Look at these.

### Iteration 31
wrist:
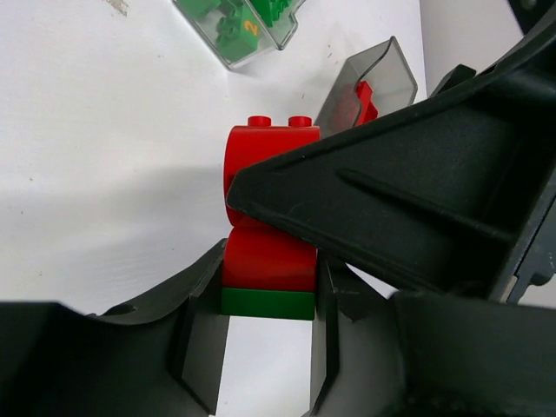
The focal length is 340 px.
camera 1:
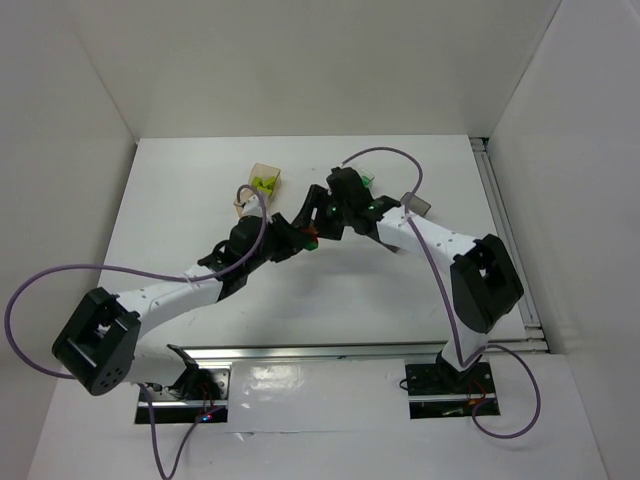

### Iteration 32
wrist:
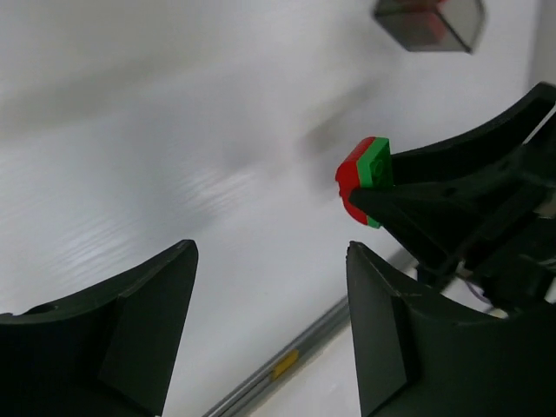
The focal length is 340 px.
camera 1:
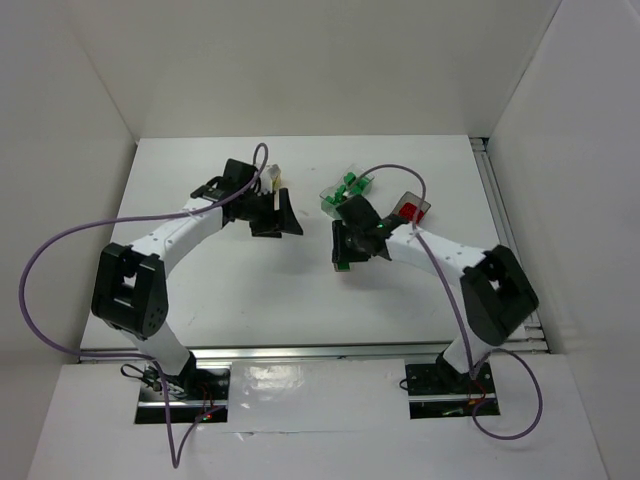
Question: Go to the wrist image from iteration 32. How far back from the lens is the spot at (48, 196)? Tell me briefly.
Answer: Depth: 19.9 cm.

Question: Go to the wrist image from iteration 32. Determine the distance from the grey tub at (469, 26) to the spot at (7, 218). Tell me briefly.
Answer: Close to 37.9 cm.

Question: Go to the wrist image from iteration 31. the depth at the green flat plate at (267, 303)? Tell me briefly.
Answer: Somewhere near 11.5 cm.

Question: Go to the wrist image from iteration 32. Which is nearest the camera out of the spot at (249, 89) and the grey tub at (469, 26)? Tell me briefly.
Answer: The spot at (249, 89) is in front.

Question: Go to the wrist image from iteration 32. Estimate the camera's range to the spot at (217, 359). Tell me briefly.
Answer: Around 32.3 cm.

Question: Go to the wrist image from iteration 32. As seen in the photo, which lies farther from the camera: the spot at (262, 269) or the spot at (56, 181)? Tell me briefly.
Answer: It's the spot at (262, 269).

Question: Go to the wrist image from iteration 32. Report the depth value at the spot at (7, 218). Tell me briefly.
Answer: 19.0 cm from the camera.

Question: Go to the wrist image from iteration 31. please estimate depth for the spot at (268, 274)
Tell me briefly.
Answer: I'd estimate 11.4 cm.

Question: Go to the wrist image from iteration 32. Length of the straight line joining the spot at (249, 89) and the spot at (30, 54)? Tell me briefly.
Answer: About 13.4 cm, straight-line.

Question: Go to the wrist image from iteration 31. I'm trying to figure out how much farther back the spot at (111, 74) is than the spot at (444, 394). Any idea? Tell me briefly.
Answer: Approximately 20.4 cm.

